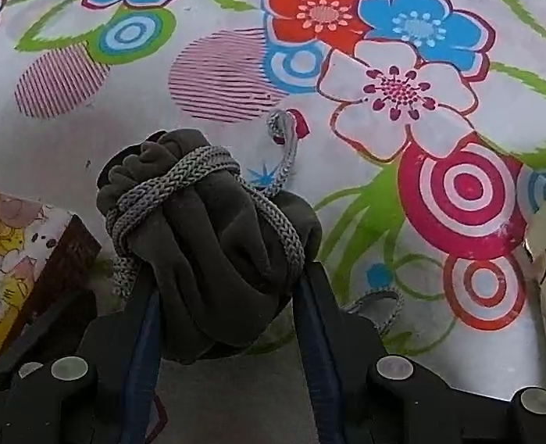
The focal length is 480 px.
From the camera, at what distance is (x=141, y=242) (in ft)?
0.371

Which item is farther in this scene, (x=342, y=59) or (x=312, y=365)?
(x=342, y=59)

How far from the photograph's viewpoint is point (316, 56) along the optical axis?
8.24 inches

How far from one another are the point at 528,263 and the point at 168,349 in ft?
0.392

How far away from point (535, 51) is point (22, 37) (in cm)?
28.7

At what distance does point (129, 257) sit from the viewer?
0.121 m

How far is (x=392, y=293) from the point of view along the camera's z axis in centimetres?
14.9

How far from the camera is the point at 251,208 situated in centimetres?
11.6

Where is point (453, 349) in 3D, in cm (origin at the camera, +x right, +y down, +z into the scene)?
(5.6, 4.0, 13.8)

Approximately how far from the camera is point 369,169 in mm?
175

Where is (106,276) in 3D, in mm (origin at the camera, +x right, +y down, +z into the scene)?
(-57, 20, 159)

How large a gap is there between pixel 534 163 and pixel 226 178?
126 mm

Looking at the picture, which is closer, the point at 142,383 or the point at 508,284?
the point at 142,383

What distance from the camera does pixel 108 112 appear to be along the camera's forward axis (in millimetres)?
201

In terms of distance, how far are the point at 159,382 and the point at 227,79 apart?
132 millimetres

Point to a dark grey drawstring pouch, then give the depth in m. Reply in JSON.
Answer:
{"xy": [219, 246], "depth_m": 0.112}

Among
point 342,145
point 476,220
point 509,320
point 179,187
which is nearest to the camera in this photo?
point 179,187

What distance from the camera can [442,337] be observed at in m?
0.141
